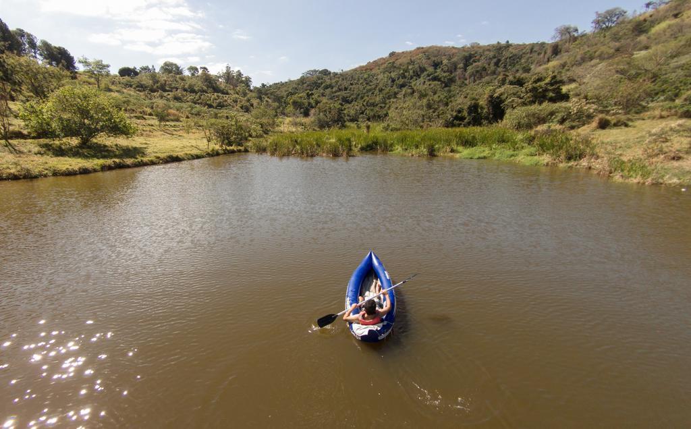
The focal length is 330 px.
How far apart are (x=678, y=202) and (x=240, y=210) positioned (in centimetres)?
1782

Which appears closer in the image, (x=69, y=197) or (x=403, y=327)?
(x=403, y=327)

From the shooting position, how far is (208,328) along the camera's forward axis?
6250 mm

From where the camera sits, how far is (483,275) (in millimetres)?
8078

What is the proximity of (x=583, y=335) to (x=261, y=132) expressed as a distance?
127 feet

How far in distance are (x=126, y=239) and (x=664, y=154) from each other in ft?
83.9

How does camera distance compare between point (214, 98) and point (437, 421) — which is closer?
point (437, 421)

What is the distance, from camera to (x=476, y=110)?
1549 inches

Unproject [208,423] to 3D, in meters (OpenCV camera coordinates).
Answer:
(-1.84, 2.82, 4.44)

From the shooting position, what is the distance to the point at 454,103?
1678 inches

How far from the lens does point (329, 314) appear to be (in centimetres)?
627

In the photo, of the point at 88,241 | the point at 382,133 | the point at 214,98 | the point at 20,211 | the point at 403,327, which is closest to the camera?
the point at 403,327

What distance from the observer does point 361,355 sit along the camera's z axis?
18.4 ft

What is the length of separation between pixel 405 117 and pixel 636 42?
35.6 meters

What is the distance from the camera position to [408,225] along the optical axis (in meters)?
11.5

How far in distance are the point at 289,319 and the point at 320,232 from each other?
4685 millimetres

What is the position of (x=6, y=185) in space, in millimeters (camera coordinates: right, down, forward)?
(-18310, -1549, 17781)

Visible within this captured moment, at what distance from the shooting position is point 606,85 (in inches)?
1197

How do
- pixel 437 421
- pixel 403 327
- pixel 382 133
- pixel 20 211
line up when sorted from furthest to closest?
pixel 382 133 → pixel 20 211 → pixel 403 327 → pixel 437 421

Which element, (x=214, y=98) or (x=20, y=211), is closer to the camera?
(x=20, y=211)

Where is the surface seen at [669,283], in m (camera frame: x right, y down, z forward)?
(7.51, 1.60, 7.64)

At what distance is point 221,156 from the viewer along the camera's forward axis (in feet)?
101

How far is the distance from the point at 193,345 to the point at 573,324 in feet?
23.2
